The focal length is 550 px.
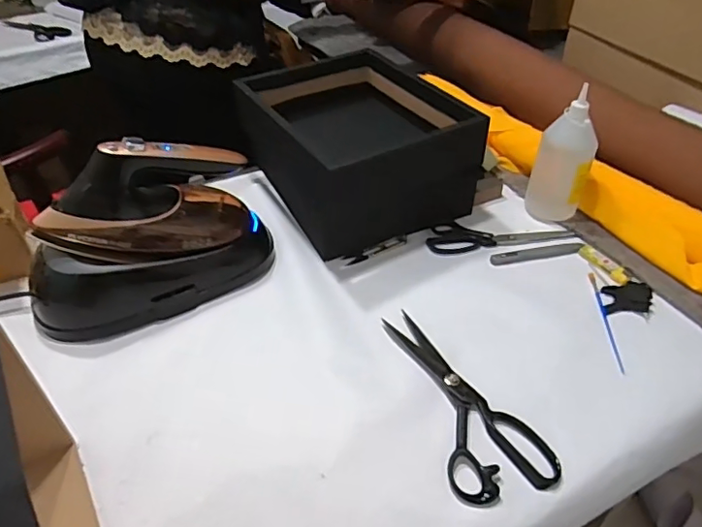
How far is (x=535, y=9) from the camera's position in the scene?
1.306 m

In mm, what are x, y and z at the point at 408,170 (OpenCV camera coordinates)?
(81, -129, 767)

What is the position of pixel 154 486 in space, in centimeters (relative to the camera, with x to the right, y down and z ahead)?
(-18.8, 21.4, 52.5)

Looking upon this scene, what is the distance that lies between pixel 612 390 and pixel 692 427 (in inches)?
3.41

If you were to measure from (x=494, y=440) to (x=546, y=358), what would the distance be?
0.138m

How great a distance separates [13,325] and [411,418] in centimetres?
48.3

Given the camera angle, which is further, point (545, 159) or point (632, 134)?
point (632, 134)

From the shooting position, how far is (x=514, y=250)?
2.555 feet

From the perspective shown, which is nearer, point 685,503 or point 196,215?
point 196,215

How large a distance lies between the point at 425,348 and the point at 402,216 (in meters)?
0.227

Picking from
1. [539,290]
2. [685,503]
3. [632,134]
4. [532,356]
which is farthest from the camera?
[685,503]

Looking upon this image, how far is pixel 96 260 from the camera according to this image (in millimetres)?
646

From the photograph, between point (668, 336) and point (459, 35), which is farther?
point (459, 35)

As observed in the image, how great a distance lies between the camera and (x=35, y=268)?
65.4cm

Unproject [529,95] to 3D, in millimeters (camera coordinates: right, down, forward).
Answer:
(366, -344, 1123)

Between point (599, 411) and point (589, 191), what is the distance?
0.387 meters

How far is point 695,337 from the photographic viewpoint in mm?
657

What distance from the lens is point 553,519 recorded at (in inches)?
20.08

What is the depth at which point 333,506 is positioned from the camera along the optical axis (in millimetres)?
504

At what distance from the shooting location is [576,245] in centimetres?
78.1

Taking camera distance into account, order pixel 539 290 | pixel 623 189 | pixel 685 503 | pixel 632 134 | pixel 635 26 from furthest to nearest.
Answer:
pixel 685 503 > pixel 635 26 > pixel 632 134 > pixel 623 189 > pixel 539 290

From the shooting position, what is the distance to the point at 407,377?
60.8cm

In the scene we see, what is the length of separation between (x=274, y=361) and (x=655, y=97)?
0.919m
